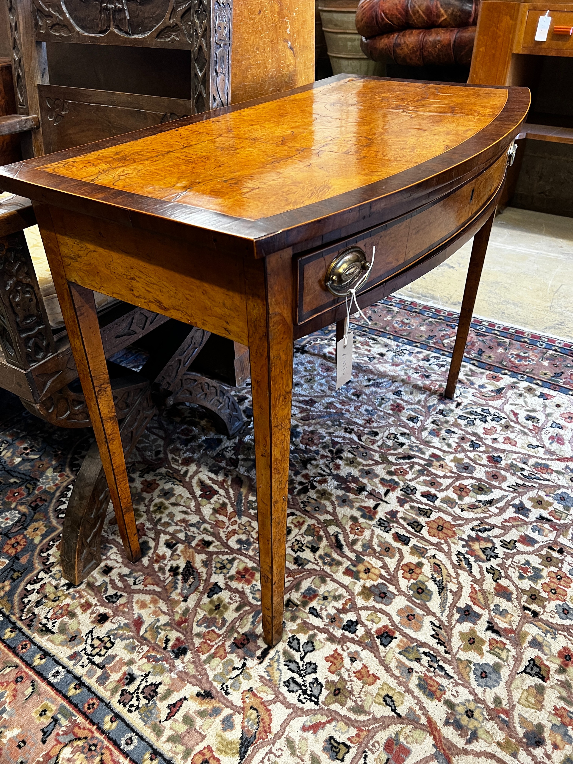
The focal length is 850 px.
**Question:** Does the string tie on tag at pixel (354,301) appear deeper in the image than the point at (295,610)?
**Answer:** no

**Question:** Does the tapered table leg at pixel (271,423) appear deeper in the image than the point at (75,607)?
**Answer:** no

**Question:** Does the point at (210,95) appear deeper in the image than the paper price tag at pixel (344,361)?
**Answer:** yes

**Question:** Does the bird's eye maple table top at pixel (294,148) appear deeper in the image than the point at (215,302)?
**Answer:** yes

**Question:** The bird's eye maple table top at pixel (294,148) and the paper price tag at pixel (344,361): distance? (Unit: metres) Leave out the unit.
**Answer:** 0.472

